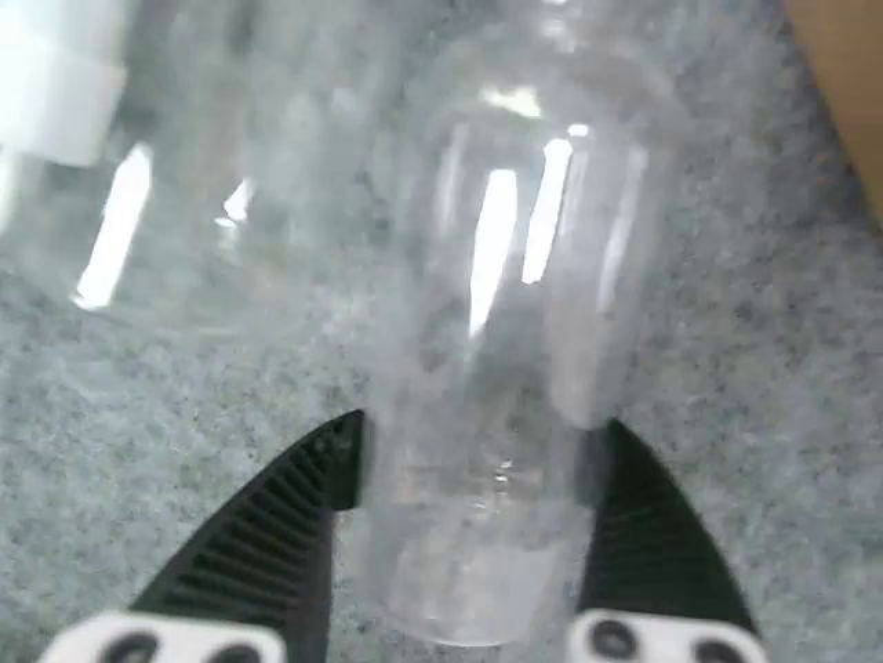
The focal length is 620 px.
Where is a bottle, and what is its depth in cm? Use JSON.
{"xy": [544, 130], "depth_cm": 10.7}
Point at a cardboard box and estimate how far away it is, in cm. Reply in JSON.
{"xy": [838, 33], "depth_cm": 8.9}
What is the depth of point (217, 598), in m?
0.080
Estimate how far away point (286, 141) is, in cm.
11.7
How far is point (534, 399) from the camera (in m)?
0.126
